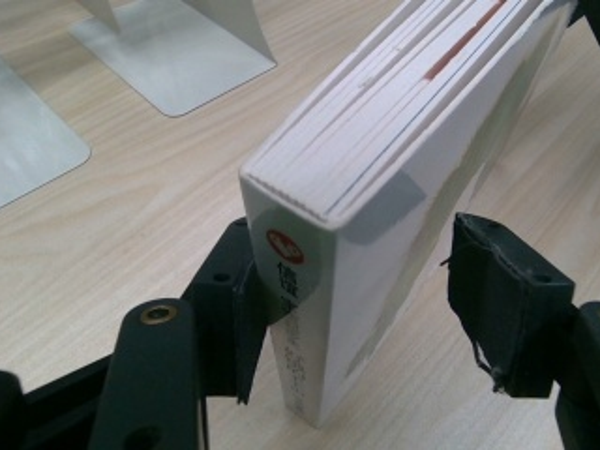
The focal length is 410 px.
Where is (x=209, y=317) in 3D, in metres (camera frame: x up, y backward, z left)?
(-0.017, -0.074, 0.016)

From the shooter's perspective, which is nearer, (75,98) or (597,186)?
(597,186)

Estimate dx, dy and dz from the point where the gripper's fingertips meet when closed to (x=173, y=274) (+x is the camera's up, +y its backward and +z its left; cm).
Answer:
(-1.5, -7.7, 7.5)

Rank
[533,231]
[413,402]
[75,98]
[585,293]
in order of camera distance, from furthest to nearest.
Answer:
[75,98], [533,231], [585,293], [413,402]

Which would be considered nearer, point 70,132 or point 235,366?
point 235,366

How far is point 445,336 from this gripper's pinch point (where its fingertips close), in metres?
0.085

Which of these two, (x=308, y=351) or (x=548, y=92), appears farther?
(x=548, y=92)

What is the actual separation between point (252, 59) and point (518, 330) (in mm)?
263

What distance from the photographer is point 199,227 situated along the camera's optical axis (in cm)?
20.4

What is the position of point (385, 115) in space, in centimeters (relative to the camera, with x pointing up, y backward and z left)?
(1.7, -6.1, -1.3)

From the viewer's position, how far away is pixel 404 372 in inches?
6.45

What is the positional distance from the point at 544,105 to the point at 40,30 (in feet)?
1.165

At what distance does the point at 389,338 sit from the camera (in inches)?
6.77

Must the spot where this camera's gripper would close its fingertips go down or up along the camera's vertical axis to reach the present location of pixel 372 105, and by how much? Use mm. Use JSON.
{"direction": "up", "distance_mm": 26}

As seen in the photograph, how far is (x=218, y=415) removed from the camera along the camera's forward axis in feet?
0.511

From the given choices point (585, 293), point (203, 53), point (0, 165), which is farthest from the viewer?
point (203, 53)

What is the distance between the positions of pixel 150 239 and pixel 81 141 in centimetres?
8.3

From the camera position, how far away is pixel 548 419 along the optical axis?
15.3cm

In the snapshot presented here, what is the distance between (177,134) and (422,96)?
20.3 cm

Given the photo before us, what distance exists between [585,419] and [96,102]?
280mm

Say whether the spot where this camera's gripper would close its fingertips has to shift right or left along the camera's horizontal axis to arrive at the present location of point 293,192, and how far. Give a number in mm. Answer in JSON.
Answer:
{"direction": "left", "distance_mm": 19}

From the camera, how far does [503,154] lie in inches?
9.24

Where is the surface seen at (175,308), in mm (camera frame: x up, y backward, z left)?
(-14, -72, 21)

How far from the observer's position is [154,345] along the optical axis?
0.063 metres

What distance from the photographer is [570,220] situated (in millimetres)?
208

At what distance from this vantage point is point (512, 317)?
0.069 metres

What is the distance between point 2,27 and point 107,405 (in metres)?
0.351
